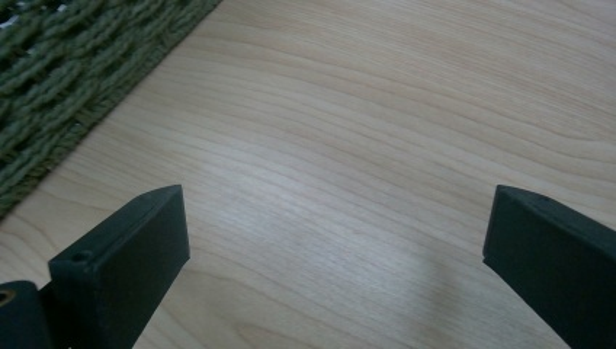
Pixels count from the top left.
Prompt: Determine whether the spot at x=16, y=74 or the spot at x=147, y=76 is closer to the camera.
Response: The spot at x=16, y=74 is closest.

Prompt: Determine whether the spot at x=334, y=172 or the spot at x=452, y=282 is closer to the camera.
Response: The spot at x=452, y=282 is closest.

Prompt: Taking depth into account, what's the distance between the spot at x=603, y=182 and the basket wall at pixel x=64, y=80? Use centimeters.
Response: Just about 22.0cm.

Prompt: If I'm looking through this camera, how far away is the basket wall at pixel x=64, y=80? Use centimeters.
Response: About 12.2cm.

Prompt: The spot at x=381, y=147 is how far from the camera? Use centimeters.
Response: It's about 13.7cm away.

